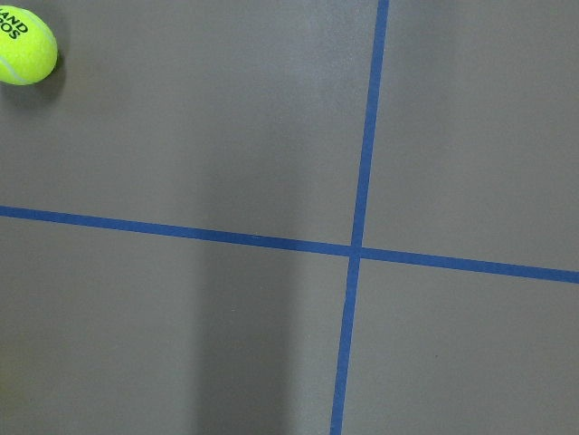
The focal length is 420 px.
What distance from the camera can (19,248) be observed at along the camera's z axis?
0.41 meters

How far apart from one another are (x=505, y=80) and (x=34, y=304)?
19.56 inches

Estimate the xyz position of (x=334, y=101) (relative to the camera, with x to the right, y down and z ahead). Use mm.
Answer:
(42, -108, 394)

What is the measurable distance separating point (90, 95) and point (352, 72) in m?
0.26

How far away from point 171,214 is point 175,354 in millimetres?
134

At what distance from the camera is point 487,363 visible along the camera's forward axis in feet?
1.23

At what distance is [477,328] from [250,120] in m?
0.28

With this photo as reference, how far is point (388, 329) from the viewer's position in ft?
1.26

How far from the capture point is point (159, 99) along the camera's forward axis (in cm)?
40.7

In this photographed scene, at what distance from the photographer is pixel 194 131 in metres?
0.40

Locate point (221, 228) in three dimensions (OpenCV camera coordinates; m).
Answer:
(-0.065, 0.012, 0.398)

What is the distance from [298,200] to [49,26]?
307 mm

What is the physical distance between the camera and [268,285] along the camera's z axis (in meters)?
0.39

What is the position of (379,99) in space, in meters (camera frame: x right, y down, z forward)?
(0.084, -0.109, 0.390)

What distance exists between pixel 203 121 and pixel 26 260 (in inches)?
8.78

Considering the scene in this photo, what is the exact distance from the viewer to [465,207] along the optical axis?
1.251 ft

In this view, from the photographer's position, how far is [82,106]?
413 mm

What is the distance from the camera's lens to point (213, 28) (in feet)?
1.33
